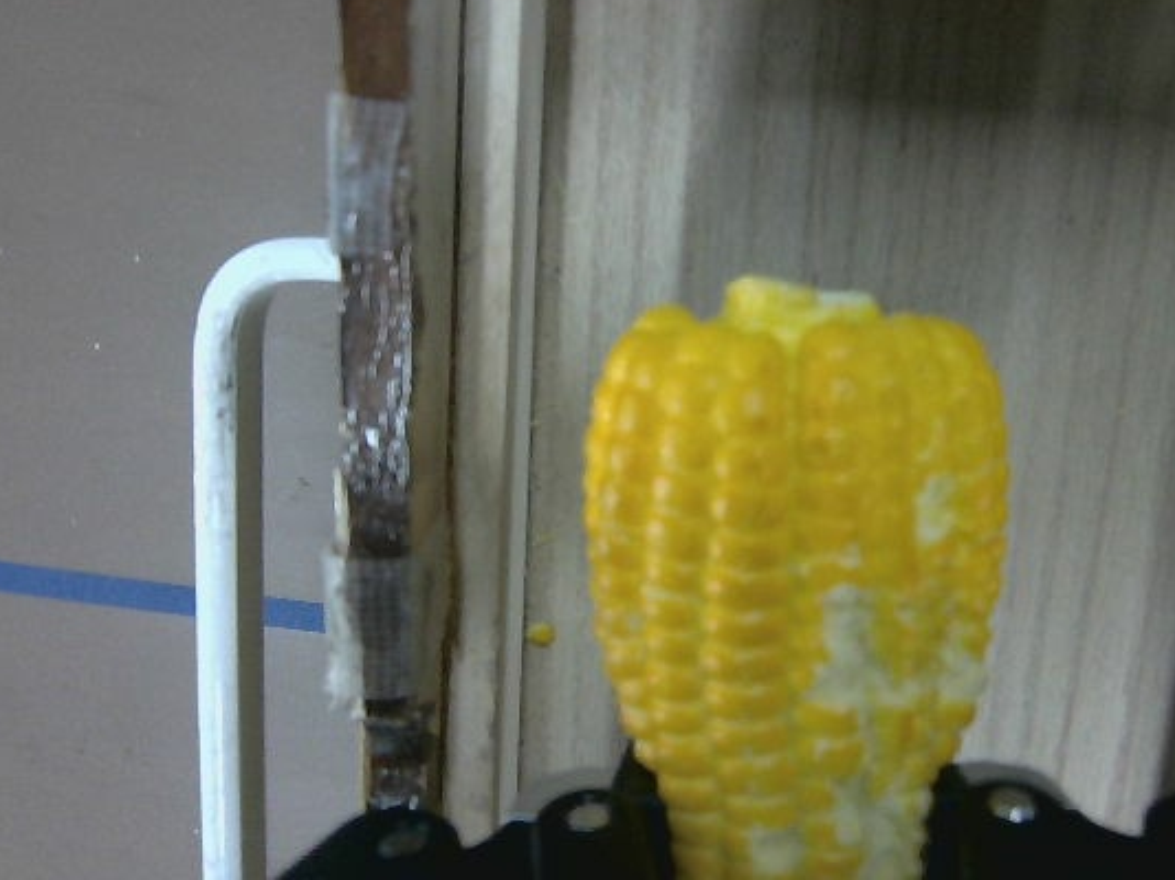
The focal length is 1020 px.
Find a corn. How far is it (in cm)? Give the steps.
Pixel: (797, 452)
Edges: (593, 578), (997, 578)
Apparent span = 997 - 593 = 404 px
Physical span ≈ 4.5 cm
Distance from the camera = focal length * physical span / apparent span = 1020 * 4.5 / 404 = 11.4 cm
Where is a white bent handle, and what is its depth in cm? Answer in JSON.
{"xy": [245, 284], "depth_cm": 17.0}
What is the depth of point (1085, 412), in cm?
21.5
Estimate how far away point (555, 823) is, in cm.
11.0
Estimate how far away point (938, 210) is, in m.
0.206
